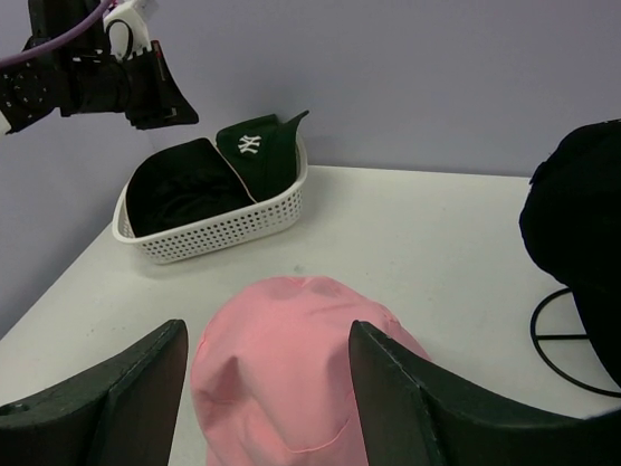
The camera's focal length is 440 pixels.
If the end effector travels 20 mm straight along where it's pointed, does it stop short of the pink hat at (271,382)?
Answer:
yes
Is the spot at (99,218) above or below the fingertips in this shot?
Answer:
The spot at (99,218) appears above the fingertips in the shot.
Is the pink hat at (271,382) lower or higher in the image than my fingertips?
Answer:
In the image, the pink hat at (271,382) appears lower than the fingertips.
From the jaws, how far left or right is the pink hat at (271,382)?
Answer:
Roughly 5 mm to the right.
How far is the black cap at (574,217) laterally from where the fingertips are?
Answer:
246 mm to the right to line up with the black cap at (574,217).
